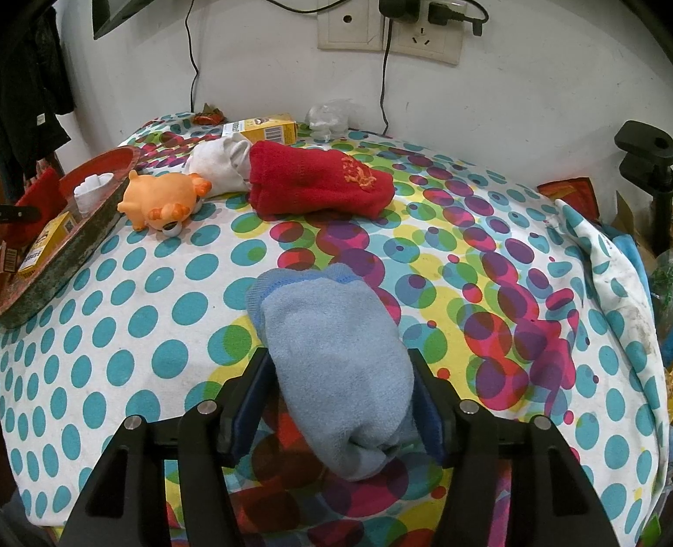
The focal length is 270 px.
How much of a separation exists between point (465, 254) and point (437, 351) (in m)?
0.080

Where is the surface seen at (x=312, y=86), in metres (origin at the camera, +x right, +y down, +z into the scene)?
(-0.032, -0.250, 0.294)

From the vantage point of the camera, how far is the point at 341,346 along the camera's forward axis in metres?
0.090

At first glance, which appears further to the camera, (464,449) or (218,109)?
(218,109)

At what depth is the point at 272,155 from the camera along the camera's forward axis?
0.167 metres

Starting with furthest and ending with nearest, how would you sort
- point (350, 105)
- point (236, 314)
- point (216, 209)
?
point (350, 105), point (216, 209), point (236, 314)

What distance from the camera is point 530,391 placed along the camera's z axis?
9.5 centimetres

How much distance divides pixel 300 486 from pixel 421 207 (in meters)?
0.204

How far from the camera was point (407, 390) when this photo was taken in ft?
0.265

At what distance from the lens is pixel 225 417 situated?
68mm

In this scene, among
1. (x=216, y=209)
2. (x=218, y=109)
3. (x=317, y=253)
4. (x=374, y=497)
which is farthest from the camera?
(x=218, y=109)

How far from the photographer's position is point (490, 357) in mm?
121

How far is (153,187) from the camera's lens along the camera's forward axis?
16.4 cm

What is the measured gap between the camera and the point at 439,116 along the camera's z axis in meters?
0.256

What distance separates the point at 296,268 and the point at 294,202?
4.9 cm

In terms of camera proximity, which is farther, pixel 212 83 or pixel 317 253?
pixel 212 83

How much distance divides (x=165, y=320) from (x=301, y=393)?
0.352 ft

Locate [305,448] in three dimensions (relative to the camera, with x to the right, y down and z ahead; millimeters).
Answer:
(-13, 73, 95)

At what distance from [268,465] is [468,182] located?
11.13 inches

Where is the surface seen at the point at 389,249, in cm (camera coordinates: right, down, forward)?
(3.5, -1.6, 17.3)

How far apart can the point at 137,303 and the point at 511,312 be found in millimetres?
242

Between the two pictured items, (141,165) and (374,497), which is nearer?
(374,497)

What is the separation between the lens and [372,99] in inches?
10.94
